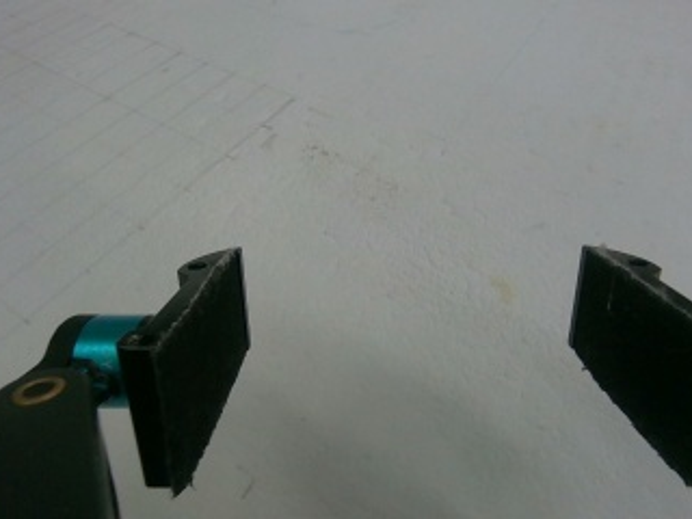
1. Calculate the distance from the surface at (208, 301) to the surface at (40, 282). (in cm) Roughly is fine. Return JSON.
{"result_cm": 12}
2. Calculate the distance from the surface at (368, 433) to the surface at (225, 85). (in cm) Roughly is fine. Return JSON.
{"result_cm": 18}
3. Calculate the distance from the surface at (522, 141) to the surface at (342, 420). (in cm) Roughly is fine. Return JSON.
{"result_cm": 14}
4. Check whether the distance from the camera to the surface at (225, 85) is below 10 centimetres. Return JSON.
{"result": false}
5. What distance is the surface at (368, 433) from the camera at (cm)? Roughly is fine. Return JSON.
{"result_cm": 13}
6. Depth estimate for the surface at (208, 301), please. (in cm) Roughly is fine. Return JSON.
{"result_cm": 8}
